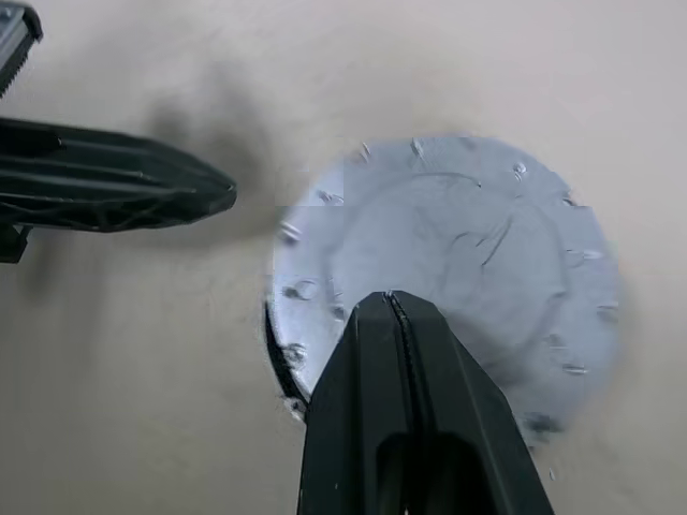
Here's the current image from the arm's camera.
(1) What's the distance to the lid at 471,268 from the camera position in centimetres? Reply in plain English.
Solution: The distance between the lens and the lid at 471,268 is 10.5 cm.
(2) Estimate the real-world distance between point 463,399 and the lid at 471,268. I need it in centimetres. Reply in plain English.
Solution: Going straight from point 463,399 to the lid at 471,268 covers 5.0 cm.
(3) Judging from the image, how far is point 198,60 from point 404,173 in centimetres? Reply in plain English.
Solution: The segment joining point 198,60 and point 404,173 has a length of 16.0 cm.
